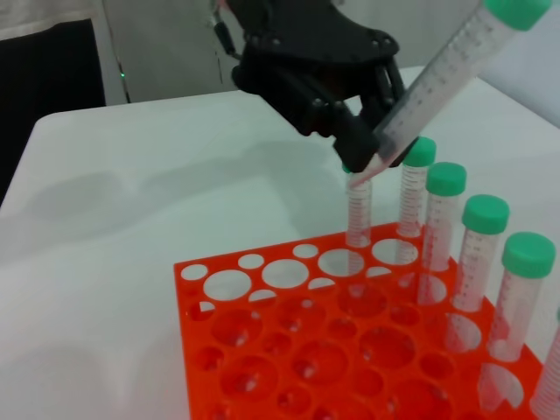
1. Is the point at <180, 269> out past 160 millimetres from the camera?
Yes
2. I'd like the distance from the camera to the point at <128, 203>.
529 millimetres
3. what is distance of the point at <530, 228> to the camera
469 millimetres
